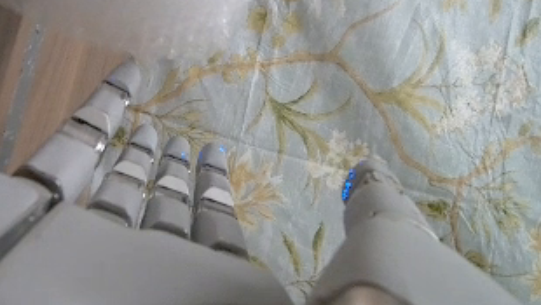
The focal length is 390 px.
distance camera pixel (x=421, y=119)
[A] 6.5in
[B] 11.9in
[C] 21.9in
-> [C]
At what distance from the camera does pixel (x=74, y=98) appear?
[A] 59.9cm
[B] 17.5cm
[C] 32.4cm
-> [C]
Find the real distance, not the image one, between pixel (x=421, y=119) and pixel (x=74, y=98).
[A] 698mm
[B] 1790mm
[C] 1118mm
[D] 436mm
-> [D]
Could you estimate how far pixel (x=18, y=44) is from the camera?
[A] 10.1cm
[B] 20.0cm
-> [B]
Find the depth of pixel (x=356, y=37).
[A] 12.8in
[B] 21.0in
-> [B]
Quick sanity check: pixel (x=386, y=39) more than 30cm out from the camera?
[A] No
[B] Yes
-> [B]
